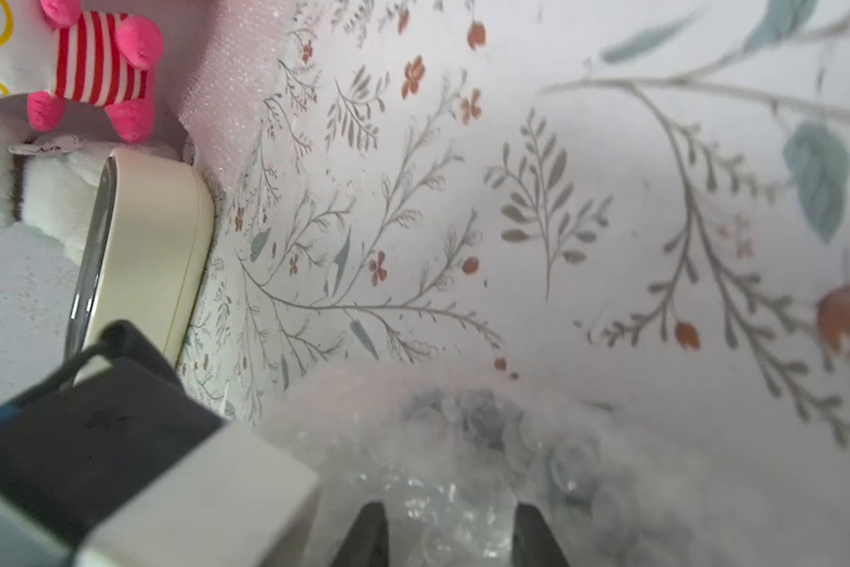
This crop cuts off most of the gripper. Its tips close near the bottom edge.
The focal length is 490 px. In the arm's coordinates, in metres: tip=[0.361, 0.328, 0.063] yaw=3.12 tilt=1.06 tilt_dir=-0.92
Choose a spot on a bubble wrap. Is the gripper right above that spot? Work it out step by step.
Bubble wrap: pixel (735, 562)
Spot straight below the gripper: (452, 536)
Error right in the picture ≈ 0.035 m
Error up in the picture ≈ -0.004 m
Picture right, in the arm's axes = (cos(yaw), sin(yaw)) = (cos(3.12), sin(3.12)) = (-1.000, 0.022)
Picture up, in the arm's axes = (-sin(yaw), cos(yaw)) = (-0.022, -1.000)
Move = error right × picture right + error up × picture up = 0.035 × (-1.000, 0.022) + (-0.004) × (-0.022, -1.000) = (-0.035, 0.005) m
New position = tip + move = (0.361, 0.328) + (-0.035, 0.005) = (0.326, 0.333) m
Distance to move = √((-0.035)² + 0.005²) = 0.035 m
Lined up (within 0.02 m)? 0.035 ≥ 0.02, so no
